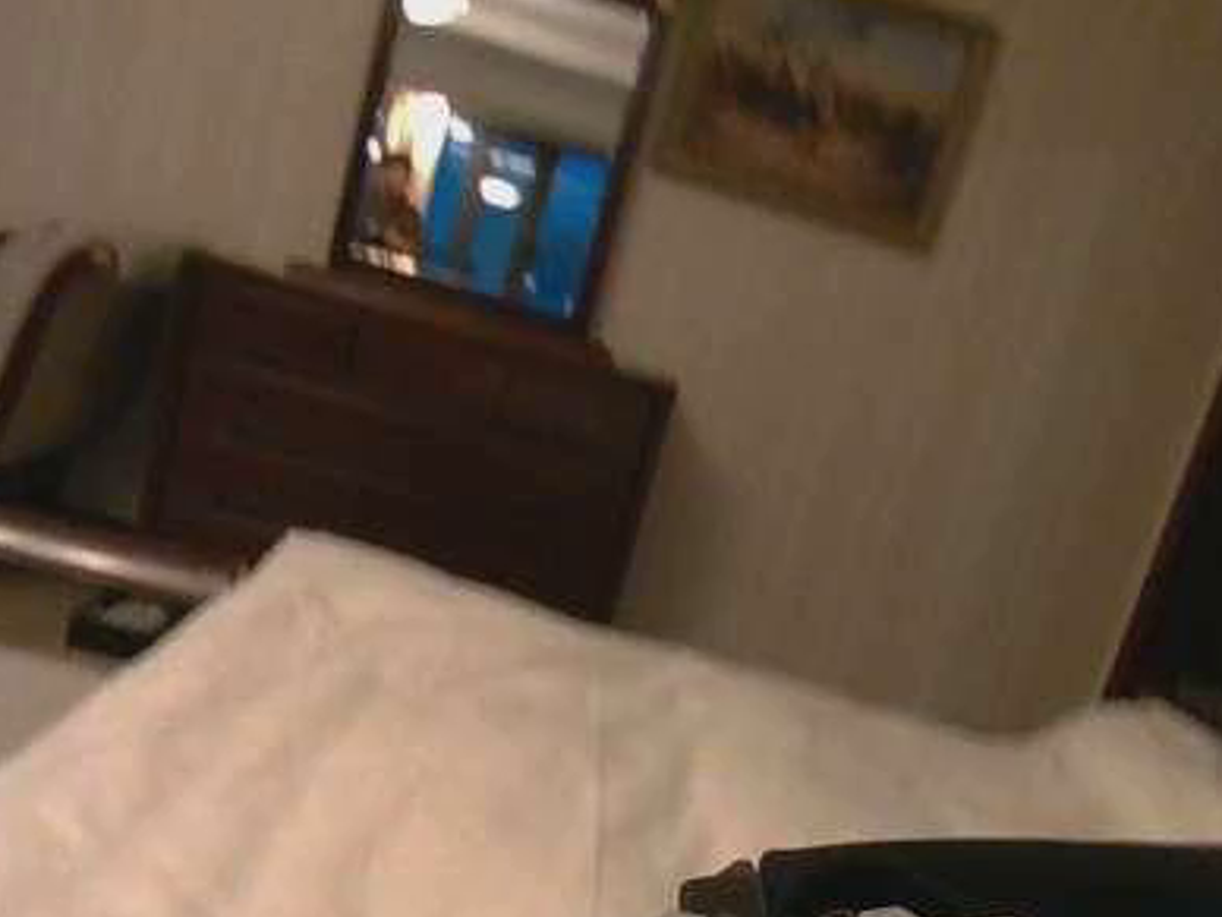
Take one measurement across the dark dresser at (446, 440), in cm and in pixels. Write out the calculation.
Physical span: about 109.8 cm
Endpoints: (164, 387), (646, 479)
Span in pixels = sqrt((646 - 164)^2 + (479 - 387)^2) = 491 px
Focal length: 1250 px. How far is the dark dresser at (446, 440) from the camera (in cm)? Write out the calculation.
Distance from the camera = focal length * physical span / span in pixels = 1250 * 109.8 / 491 = 279.5 cm
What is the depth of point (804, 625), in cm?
354.8
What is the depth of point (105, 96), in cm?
298.8
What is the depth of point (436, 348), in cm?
279.2
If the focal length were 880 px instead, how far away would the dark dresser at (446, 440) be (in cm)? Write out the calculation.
Distance from the camera = focal length * physical span / span in pixels = 880 * 109.8 / 491 = 196.8 cm
